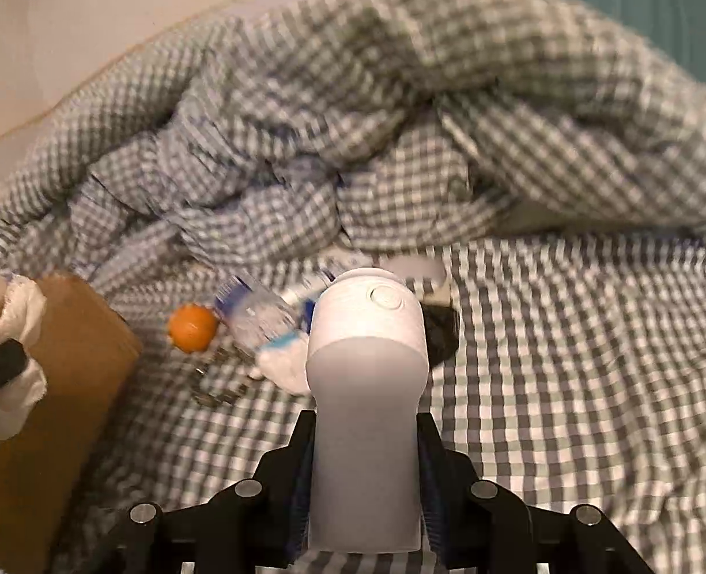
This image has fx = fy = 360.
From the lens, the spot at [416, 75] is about 31.0 centimeters away.
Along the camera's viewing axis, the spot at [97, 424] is 24.2 centimeters out.
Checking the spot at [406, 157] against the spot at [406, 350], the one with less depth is the spot at [406, 350].
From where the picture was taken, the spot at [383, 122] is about 36.9 centimeters away.
